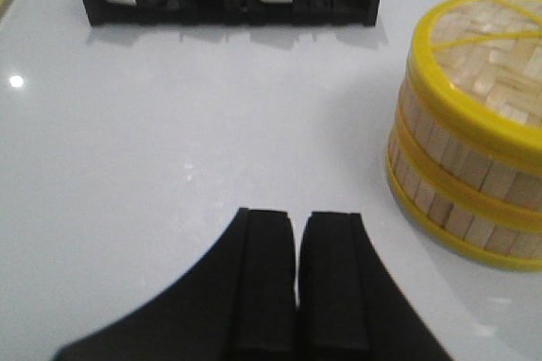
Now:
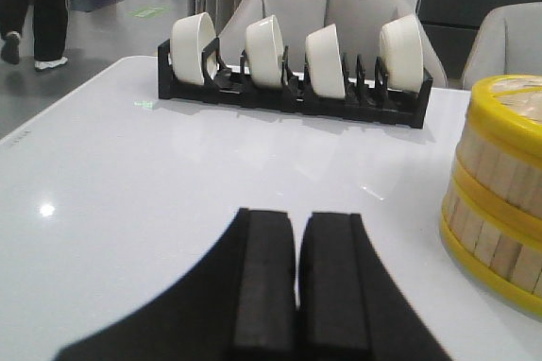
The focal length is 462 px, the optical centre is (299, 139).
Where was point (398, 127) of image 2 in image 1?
[350, 27]
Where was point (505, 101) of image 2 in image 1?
[442, 59]
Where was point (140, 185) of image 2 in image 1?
[88, 159]
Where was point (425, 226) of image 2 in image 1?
[372, 163]
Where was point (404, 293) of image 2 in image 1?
hidden
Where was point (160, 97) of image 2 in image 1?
[92, 24]
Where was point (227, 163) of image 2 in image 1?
[174, 113]
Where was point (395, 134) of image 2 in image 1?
[347, 39]
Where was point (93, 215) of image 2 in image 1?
[49, 207]
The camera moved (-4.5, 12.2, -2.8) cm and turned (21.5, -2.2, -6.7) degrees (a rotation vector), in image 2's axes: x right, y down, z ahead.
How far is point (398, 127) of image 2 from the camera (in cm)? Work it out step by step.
In image 1: (350, 27)
Lens distortion: small
With the camera's turn undone = (350, 27) rotated by (-21.5, 2.2, 6.7) degrees = (370, 210)
Disparity in y = 210 - 127 = 83 px
Pixels from centre = 210 - 139 = 71 px
Depth = (focal length · move down - pixels from centre · move ahead) / disparity = (462 · 12.2 - 71 · (-2.8)) / 83 = (5636.4 - (-198.8)) / 83 = 5835.2 / 83 = 70.3 cm
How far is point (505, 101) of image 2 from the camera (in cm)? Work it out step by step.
In image 1: (442, 59)
Lens distortion: small
With the camera's turn undone = (442, 59) rotated by (-21.5, 2.2, 6.7) degrees = (462, 253)
Disparity in y = 253 - 101 = 152 px
Pixels from centre = 253 - 139 = 114 px
Depth = (focal length · move down - pixels from centre · move ahead) / disparity = (462 · 12.2 - 114 · (-2.8)) / 152 = (5636.4 - (-319.2)) / 152 = 5955.6 / 152 = 39.2 cm
